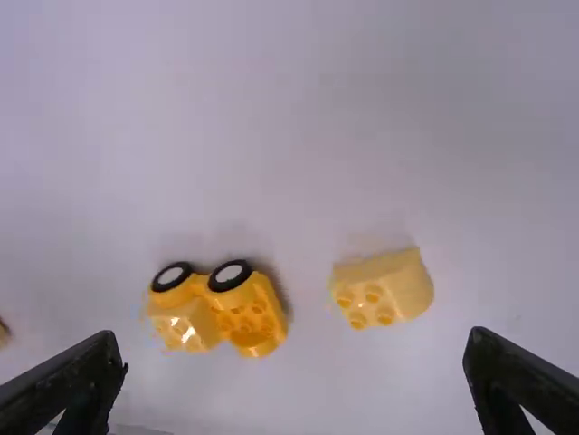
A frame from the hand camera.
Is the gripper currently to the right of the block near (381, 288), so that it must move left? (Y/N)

N.

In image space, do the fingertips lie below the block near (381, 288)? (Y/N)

Y.

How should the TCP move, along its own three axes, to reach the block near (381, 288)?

4.4 cm right, 3.4 cm down, 7.5 cm forward.

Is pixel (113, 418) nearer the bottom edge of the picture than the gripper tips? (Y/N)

Y.

